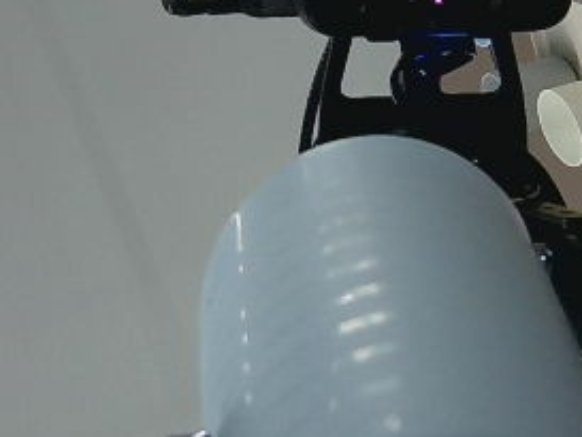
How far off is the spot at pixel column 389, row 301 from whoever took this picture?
Roughly 15.3 centimeters.
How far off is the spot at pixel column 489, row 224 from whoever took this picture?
Roughly 17.7 centimeters.
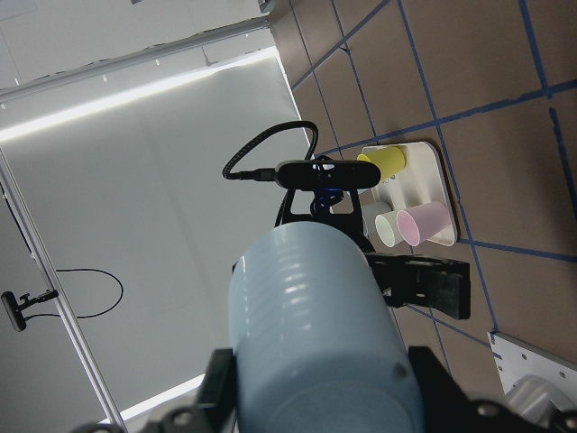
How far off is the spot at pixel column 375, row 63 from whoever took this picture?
Roughly 88.4 centimeters.
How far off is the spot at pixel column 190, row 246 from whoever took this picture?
Roughly 237.5 centimeters.
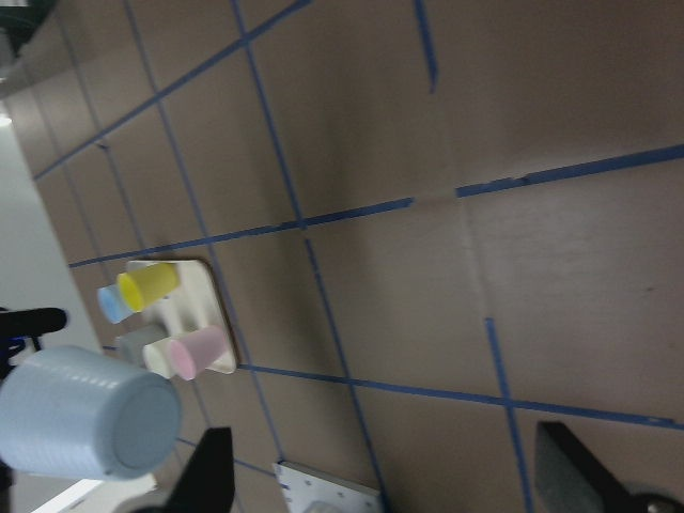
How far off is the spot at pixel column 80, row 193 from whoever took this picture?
Roughly 110.5 centimeters.
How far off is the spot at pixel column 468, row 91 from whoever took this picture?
Roughly 45.3 centimeters.
